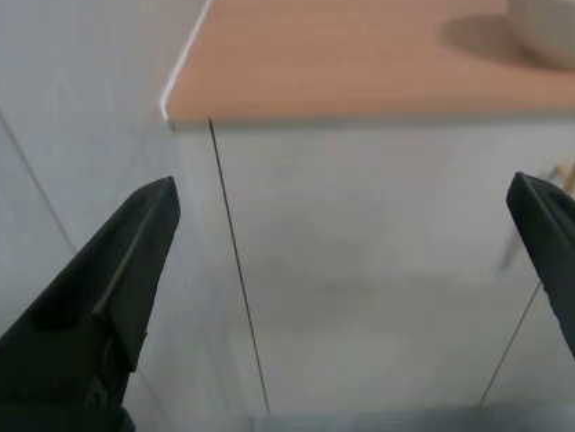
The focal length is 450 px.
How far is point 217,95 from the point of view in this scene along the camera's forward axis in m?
0.40

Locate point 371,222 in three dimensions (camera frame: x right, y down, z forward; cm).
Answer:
(9.4, 0.9, 49.8)

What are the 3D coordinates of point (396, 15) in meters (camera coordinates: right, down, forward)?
(0.127, -0.234, 0.515)

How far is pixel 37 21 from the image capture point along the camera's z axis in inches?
8.83

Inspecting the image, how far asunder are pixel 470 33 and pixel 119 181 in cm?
39.0

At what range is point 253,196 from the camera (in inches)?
18.60

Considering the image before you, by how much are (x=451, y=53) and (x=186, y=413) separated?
0.47 m

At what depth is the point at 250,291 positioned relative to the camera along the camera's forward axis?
585 mm

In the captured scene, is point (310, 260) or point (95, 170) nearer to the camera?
point (95, 170)

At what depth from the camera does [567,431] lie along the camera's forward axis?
866mm

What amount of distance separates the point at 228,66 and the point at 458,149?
0.781 ft

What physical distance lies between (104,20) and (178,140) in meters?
0.14

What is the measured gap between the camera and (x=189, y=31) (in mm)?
476

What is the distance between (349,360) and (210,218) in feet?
1.17

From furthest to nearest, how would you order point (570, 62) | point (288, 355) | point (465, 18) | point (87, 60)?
point (288, 355) > point (465, 18) > point (570, 62) > point (87, 60)

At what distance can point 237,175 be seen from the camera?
45.3cm

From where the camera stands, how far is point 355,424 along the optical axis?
0.90 metres

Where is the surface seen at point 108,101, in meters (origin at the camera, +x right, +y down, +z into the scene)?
(-0.117, -0.074, 0.296)

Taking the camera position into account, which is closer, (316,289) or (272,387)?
(316,289)

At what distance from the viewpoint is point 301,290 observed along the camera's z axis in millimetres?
581

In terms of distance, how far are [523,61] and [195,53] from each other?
1.075 ft

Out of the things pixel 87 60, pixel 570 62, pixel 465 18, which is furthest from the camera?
pixel 465 18
